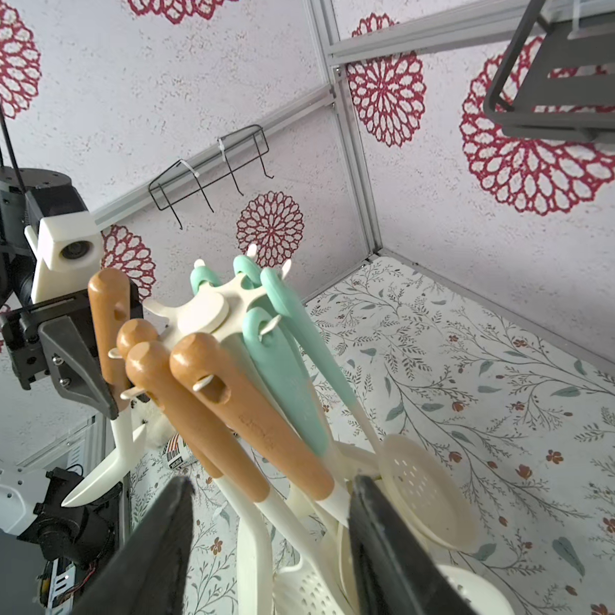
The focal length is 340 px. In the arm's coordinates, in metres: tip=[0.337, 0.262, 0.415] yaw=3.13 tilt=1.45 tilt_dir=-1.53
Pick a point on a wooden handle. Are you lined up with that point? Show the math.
Wooden handle: pixel (159, 387)
Going straight down, the gripper lands: below the picture
Error right in the picture ≈ -0.045 m
Error up in the picture ≈ 0.044 m
Picture right, in the arm's axes = (cos(yaw), sin(yaw)) = (cos(3.13), sin(3.13)) = (-1.000, 0.012)
Picture up, in the arm's axes = (-sin(yaw), cos(yaw)) = (-0.012, -1.000)
Move = error right * picture right + error up * picture up = -0.045 * (-1.000, 0.012) + 0.044 * (-0.012, -1.000) = (0.044, -0.045) m
Target = tip + move = (0.337, 0.262) + (0.044, -0.045) = (0.381, 0.217) m
Length of the move = sqrt(0.044^2 + (-0.045)^2) = 0.063 m
Lined up (within 0.02 m)? 0.063 >= 0.02, so no
